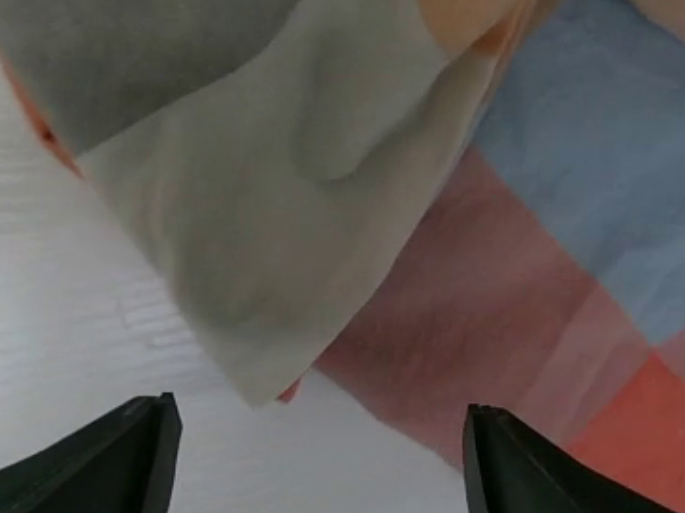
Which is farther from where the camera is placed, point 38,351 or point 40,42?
point 38,351

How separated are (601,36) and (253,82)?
0.089 meters

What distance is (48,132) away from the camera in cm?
16.3

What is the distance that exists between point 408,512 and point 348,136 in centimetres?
14.1

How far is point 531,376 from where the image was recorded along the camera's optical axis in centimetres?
22.7

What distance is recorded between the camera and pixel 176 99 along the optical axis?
16.1cm

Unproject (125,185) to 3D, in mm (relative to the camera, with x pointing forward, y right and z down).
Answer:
(160, -46, -15)

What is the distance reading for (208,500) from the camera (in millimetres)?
222

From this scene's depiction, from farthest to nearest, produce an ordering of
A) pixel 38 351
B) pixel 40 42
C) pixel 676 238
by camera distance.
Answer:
pixel 676 238
pixel 38 351
pixel 40 42

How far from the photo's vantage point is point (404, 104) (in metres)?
0.161

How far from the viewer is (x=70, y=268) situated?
7.12 inches

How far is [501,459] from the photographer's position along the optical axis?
0.123 m

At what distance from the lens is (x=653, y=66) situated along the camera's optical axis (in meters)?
0.194

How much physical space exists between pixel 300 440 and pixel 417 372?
0.041 meters

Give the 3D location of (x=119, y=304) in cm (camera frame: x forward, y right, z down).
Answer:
(18.8, -5.6, 1.2)

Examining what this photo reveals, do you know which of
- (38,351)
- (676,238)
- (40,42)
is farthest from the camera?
(676,238)

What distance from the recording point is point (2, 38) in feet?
0.497

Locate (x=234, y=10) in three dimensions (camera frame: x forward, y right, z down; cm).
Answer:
(16.0, -2.2, -5.1)

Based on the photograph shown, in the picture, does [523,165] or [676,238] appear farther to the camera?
[676,238]

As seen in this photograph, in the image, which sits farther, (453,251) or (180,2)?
(453,251)

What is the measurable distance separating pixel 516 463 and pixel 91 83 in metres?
0.113

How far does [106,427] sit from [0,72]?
84 mm
